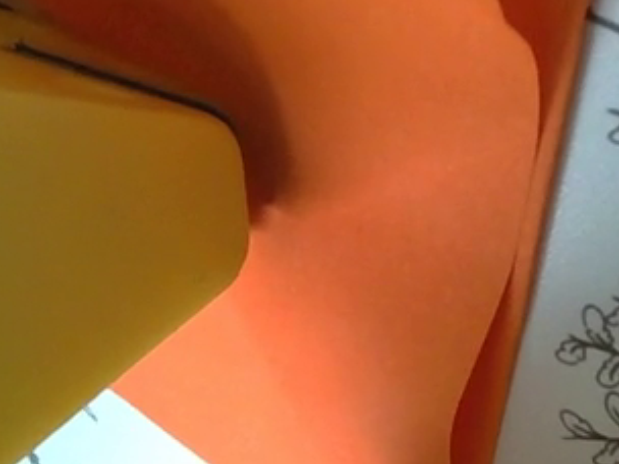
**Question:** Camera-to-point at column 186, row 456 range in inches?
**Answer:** about 4.7 inches

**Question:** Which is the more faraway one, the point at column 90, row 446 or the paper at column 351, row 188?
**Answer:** the point at column 90, row 446

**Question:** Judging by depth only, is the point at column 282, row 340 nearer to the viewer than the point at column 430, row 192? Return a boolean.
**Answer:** false

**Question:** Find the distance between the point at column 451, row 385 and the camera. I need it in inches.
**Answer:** about 2.9 inches

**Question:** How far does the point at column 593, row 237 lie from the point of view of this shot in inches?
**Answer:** about 2.4 inches

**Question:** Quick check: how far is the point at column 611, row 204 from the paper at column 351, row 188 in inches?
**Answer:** about 0.9 inches

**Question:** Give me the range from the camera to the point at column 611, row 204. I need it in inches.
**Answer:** about 2.3 inches

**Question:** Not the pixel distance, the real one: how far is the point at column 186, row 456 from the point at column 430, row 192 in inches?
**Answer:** about 2.8 inches

